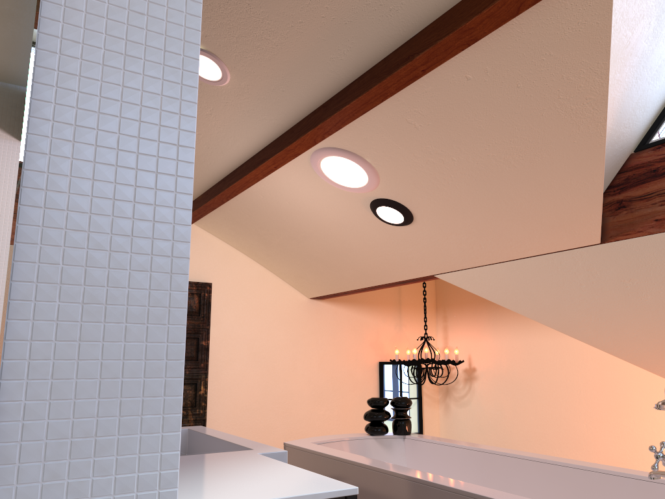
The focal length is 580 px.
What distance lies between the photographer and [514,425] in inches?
176

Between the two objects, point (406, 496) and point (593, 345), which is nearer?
point (406, 496)

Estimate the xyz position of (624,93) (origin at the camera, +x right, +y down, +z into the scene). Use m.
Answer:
(1.07, -0.66, 2.12)

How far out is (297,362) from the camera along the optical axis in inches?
178

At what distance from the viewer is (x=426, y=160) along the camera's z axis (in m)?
2.50

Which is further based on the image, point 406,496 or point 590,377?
point 590,377

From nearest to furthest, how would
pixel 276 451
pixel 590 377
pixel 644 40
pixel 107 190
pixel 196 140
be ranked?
pixel 107 190 < pixel 276 451 < pixel 644 40 < pixel 196 140 < pixel 590 377

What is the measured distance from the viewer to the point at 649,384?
11.8ft

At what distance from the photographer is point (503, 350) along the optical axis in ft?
15.1

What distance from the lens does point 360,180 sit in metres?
2.82

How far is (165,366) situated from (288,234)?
320 cm

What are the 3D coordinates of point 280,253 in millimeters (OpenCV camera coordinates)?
(-369, -134, 4110)

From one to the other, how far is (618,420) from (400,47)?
2963 mm

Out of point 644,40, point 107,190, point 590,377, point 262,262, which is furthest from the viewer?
point 262,262

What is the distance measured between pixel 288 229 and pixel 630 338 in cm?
205

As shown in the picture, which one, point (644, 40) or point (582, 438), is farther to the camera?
point (582, 438)

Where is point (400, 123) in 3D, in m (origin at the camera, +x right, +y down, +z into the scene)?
(0.28, -0.61, 2.35)

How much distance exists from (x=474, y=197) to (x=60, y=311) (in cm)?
227

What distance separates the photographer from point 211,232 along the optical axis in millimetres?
4287

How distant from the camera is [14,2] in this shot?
0.56 metres

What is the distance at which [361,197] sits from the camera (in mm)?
2983

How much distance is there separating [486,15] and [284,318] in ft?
10.4

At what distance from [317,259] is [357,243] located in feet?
1.76
